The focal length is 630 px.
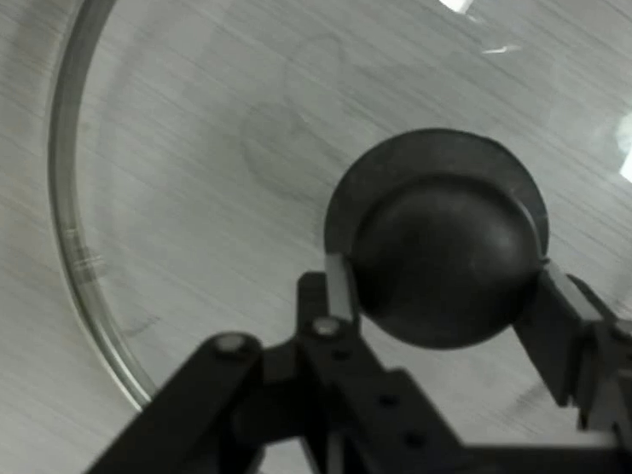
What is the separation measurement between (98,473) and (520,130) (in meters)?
0.19

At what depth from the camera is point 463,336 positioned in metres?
0.15

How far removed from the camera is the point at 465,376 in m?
0.27

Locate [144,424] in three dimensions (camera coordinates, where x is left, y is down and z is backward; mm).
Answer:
(27, 30, -99)

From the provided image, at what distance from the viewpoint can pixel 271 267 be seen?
0.26 meters

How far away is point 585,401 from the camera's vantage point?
129 mm

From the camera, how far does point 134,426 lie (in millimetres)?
99

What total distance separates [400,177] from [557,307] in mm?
48

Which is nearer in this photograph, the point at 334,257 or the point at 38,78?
the point at 334,257

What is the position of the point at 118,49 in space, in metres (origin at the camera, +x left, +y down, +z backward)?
(0.075, -0.071, -0.238)

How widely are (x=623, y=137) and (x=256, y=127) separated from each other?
137mm

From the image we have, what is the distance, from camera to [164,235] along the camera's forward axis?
259 mm

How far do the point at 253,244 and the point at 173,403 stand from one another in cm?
15.4

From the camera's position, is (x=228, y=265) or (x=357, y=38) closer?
(x=357, y=38)

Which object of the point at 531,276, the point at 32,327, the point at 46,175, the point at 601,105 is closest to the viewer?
the point at 531,276

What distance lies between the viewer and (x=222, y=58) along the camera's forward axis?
0.770 ft

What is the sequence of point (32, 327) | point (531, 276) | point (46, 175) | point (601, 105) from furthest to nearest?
point (32, 327)
point (46, 175)
point (601, 105)
point (531, 276)

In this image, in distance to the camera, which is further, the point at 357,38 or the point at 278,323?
the point at 278,323

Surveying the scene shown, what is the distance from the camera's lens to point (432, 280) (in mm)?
151

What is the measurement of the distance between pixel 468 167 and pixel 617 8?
109mm

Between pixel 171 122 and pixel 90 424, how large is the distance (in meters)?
0.14

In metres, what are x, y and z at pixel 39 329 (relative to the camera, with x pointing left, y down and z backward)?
(0.121, 0.040, -0.276)

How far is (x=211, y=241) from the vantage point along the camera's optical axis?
0.845ft
